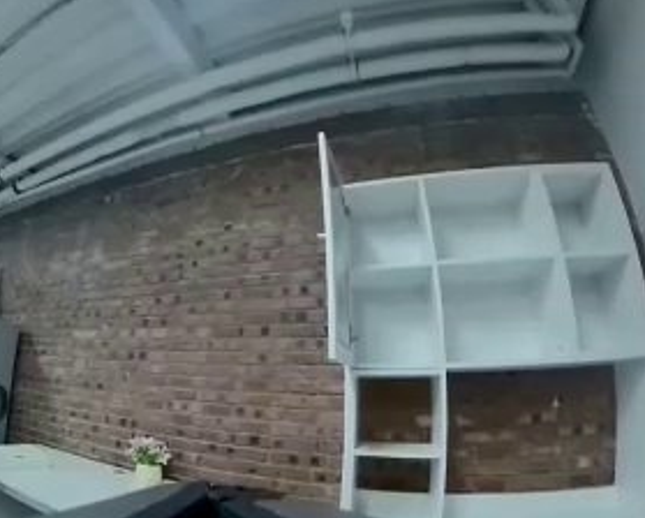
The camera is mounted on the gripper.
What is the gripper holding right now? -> It doesn't appear to be holding anything.
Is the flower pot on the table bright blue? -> No, it's pale yellow-green
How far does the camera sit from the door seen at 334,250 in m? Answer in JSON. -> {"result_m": 0.93}
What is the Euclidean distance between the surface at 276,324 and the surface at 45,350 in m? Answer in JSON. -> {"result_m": 1.53}
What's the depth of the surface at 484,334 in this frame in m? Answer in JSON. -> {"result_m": 1.30}
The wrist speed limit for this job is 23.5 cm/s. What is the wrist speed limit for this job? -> 23.5 cm/s
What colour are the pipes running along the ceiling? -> White or light grey
